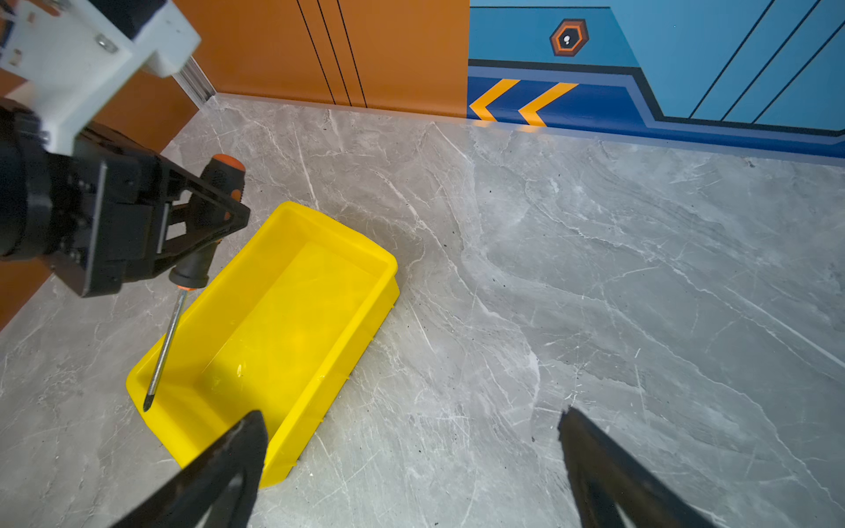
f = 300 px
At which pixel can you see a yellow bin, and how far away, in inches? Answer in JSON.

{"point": [283, 329], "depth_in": 14.6}

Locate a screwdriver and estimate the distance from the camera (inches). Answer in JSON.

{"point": [166, 342], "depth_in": 9.7}

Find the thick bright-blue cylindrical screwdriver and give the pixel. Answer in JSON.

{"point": null}

